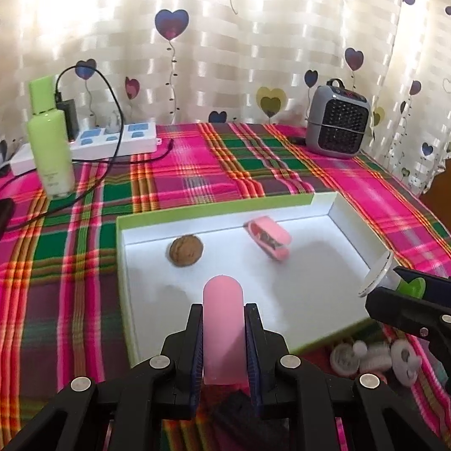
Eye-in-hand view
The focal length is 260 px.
The direct distance between the green bottle @ [46, 127] and the pink clip @ [264, 230] works out to 26cm.
Along its longest axis, the pink clip @ [264, 230] measures 5cm.
The breadth of the pink clip @ [264, 230] is about 3cm.
From the lens, the pink clip @ [264, 230] is about 24cm away.
